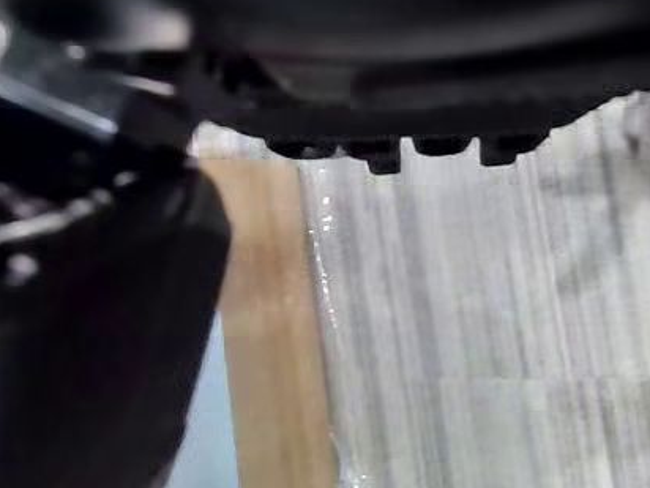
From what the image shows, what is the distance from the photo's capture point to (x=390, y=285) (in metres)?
0.721

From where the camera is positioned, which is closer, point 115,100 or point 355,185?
point 115,100

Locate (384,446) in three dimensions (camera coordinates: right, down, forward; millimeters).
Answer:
(95, 322, 754)

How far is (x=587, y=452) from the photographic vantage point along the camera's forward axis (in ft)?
1.965

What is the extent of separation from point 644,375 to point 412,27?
660mm

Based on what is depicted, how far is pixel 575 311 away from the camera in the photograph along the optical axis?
0.590 m

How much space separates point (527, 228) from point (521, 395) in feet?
0.753

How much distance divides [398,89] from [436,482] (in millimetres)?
771

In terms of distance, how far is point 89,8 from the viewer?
1.87 inches

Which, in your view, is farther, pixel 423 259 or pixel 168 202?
pixel 423 259

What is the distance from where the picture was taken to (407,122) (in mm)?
74

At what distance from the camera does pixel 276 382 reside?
2.361 ft

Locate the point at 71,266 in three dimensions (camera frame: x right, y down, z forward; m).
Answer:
(-0.024, 0.002, 0.048)

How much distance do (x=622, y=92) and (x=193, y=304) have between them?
65 millimetres

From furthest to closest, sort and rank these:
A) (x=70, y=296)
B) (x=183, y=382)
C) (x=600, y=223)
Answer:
(x=600, y=223), (x=183, y=382), (x=70, y=296)

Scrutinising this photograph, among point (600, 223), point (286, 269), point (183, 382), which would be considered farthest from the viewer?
point (286, 269)

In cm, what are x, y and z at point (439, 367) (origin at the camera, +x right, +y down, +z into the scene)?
(16.9, 18.3, 69.2)

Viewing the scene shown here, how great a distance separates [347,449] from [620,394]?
425 mm

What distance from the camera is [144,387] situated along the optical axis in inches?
2.43

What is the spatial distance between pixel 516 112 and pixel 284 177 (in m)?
0.714

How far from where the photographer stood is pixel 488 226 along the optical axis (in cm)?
63.6

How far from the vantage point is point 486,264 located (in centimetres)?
64.2
